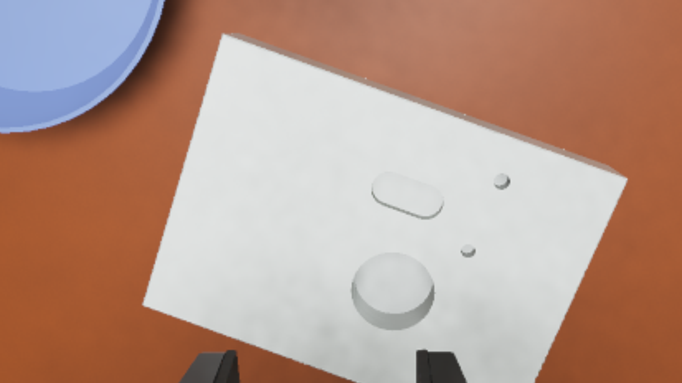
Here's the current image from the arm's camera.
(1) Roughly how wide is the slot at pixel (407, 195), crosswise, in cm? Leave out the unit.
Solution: 1
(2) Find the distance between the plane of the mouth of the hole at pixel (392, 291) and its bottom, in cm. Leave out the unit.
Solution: 1
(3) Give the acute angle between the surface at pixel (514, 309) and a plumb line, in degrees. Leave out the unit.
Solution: 90
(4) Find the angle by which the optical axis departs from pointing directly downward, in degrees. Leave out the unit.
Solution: 16
